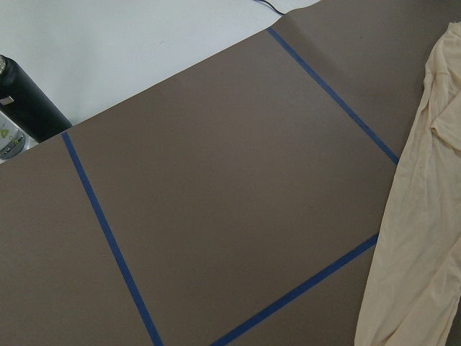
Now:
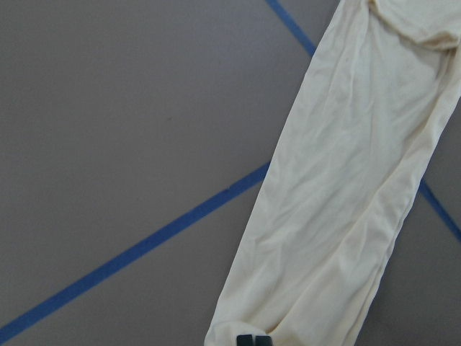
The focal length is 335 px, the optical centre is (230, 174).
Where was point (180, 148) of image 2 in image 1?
[323, 225]
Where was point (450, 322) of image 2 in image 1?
out of view
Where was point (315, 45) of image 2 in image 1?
[398, 157]
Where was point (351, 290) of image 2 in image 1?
[439, 311]
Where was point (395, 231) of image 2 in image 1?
out of view
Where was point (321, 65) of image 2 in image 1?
[404, 171]
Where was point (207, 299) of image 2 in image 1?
[352, 315]
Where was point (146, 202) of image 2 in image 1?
[308, 258]
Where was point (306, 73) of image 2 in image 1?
[395, 176]
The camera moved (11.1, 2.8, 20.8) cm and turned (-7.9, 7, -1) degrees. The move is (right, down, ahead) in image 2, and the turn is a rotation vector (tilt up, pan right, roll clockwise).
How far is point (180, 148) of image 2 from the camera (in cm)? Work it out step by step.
Same point in image 1: (323, 225)
Lens distortion: small
With the camera's turn undone = (323, 225) rotated by (7.9, -7, 1) degrees = (279, 179)
Parallax in x = 279 - 180 = 99 px
Pixels from centre = 279 - 230 = 49 px
Depth = (focal length · move right - pixels from centre · move ahead) / parallax = (335 · 11.1 - 49 · 20.8) / 99 = (3718.5 - 1019.2) / 99 = 2699.3 / 99 = 27.3 cm
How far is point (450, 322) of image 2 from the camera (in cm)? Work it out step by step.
Same point in image 1: out of view, so can't triangulate
Estimated depth ≈ 23.6 cm
